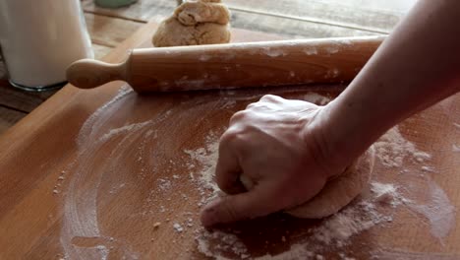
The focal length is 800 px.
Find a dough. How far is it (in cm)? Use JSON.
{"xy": [334, 189], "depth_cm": 72.8}
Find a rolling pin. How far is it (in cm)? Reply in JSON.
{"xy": [232, 66], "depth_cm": 88.5}
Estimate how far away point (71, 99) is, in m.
0.902
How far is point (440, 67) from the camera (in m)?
0.597
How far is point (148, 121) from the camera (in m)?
0.859
